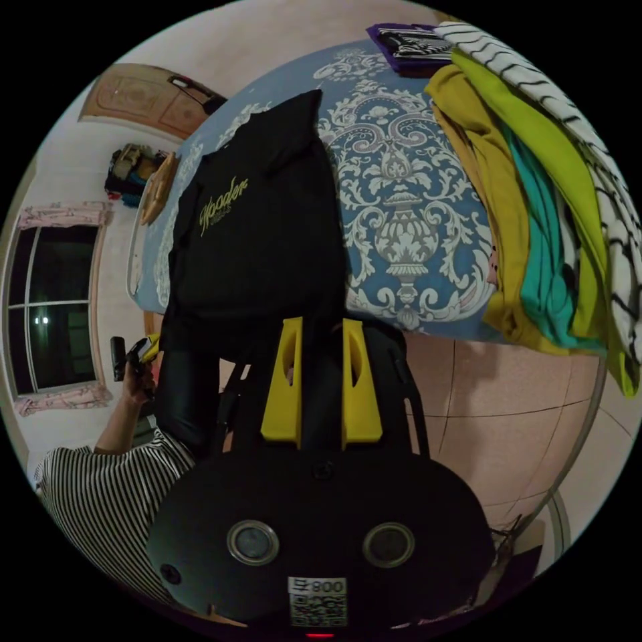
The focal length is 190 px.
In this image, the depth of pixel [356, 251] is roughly 23 centimeters.
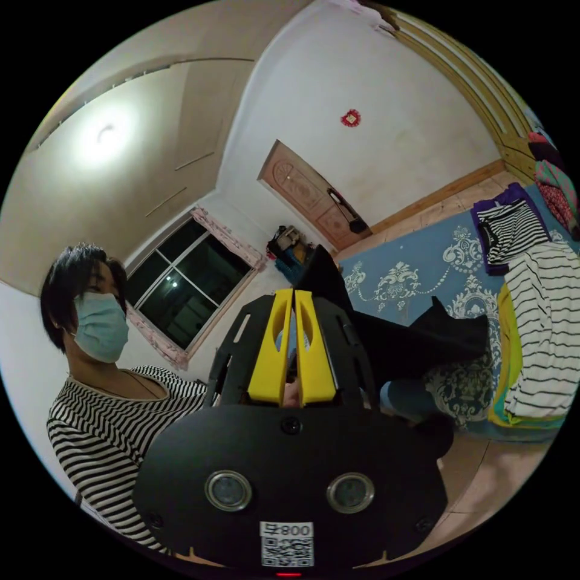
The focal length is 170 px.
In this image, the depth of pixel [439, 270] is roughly 63 centimeters.
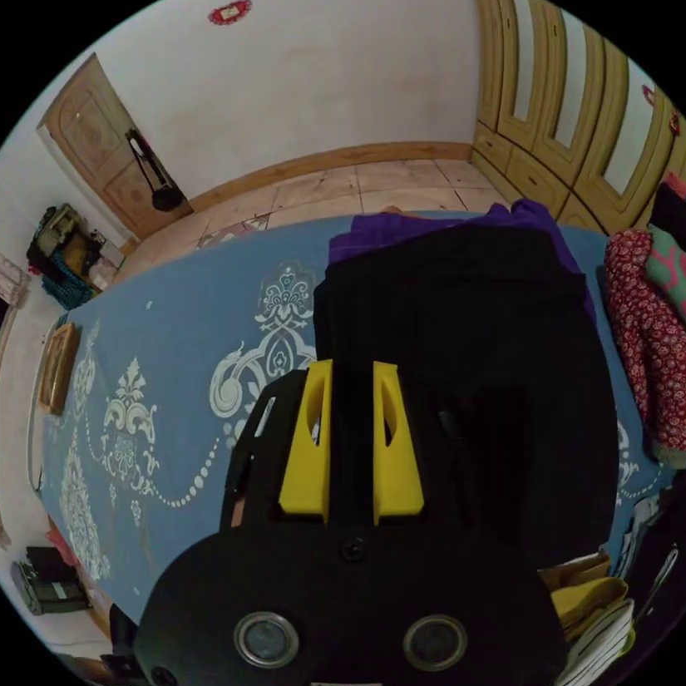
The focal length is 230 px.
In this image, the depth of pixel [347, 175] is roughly 182 centimeters.
